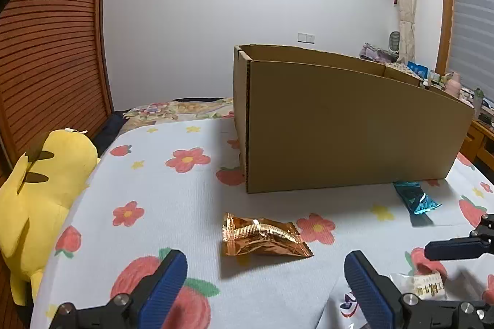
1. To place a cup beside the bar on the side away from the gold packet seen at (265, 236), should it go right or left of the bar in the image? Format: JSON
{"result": "right"}
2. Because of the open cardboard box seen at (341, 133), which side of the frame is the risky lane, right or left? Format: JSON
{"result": "right"}
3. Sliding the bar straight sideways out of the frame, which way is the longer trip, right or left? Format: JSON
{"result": "left"}
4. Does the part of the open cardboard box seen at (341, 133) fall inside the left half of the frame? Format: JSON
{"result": "no"}
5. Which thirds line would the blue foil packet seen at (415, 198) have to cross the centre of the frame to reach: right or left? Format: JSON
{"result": "left"}
